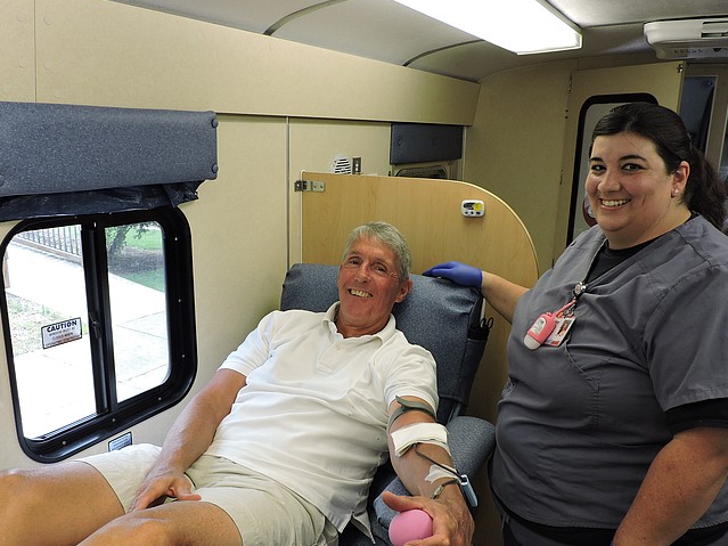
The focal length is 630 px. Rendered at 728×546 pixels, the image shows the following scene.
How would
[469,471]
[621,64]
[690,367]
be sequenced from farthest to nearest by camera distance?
[621,64]
[469,471]
[690,367]

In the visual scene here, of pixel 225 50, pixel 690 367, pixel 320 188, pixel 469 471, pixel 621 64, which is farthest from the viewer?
pixel 621 64

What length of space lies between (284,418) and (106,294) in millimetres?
762

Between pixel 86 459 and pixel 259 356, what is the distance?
2.39ft

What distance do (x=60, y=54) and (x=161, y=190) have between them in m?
0.57

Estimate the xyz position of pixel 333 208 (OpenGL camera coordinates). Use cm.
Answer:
(-14, 29, -290)

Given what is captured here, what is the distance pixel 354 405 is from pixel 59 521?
90cm

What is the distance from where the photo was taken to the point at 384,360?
212 centimetres

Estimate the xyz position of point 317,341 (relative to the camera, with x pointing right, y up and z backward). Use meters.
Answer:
(-0.17, -0.25, -2.30)

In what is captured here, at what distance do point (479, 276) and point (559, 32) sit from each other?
1361 millimetres

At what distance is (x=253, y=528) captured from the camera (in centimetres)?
164

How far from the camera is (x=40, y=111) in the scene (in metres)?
1.69

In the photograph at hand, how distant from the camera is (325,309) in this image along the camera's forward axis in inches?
100

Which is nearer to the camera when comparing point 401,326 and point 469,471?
point 469,471

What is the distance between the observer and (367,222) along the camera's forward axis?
2784 mm

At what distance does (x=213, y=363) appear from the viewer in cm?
263

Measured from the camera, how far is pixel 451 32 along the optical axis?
3105 mm

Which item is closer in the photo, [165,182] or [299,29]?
[165,182]

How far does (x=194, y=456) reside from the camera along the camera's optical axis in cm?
198

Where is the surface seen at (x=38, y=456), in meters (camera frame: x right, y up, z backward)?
(-1.01, -0.57, -1.94)

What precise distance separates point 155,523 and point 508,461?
3.30 ft

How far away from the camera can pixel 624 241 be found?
1.75 meters

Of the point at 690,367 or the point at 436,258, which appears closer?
the point at 690,367
